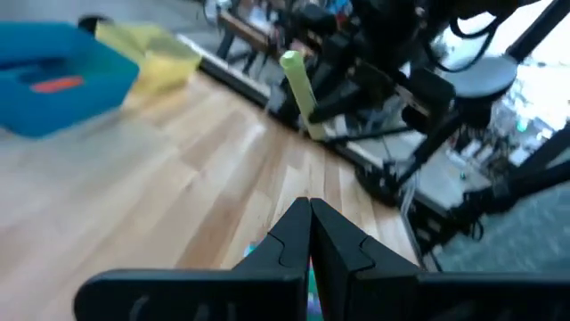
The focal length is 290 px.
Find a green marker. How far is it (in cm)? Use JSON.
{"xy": [291, 62], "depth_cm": 25.4}
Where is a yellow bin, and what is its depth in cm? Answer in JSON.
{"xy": [169, 69], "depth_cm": 53.6}
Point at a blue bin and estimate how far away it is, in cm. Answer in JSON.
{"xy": [38, 112], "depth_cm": 30.4}
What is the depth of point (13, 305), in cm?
20.6
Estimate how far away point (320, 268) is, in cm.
8.6
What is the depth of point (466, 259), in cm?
261.3
